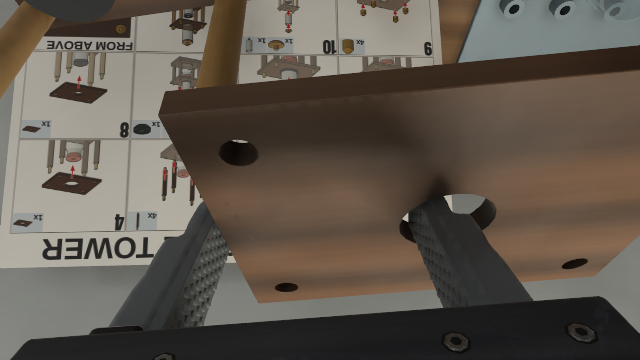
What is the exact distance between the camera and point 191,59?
0.394m

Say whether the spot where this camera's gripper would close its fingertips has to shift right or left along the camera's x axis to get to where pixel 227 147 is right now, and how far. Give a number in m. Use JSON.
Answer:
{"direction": "left", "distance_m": 0.027}

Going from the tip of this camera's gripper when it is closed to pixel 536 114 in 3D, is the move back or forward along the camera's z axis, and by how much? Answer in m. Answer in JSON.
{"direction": "back", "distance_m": 0.055}

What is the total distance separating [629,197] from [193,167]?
0.152m

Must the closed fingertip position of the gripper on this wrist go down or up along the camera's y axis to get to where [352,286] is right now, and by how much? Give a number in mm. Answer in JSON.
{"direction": "down", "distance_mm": 39}

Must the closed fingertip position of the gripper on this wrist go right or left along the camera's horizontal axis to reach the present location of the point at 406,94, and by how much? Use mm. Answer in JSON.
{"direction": "right", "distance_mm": 22}

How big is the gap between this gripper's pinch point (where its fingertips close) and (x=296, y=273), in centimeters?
3.4

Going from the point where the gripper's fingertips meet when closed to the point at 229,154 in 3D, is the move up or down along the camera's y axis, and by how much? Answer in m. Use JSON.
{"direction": "up", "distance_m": 0.020}

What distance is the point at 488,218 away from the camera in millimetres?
154

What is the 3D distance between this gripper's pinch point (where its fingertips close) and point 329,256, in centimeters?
2.0

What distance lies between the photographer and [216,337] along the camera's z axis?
73 millimetres

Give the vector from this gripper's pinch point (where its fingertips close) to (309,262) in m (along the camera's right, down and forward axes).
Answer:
(-0.004, 0.023, 0.006)

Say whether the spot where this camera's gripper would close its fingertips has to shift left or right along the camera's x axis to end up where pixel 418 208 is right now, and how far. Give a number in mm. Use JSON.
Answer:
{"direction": "right", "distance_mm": 36}

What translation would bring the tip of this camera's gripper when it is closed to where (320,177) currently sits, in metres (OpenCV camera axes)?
(0.001, -0.014, -0.039)

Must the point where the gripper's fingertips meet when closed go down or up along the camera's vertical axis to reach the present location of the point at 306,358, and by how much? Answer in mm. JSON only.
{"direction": "down", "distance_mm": 17}

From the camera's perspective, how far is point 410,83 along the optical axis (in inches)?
3.99

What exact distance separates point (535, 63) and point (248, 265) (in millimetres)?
128

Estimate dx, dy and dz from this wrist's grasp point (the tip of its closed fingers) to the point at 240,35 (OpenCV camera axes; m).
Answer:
(-0.044, -0.093, 0.058)

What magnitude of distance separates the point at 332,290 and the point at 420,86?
0.124m

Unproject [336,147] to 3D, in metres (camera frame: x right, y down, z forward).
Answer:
(0.005, -0.009, 0.114)
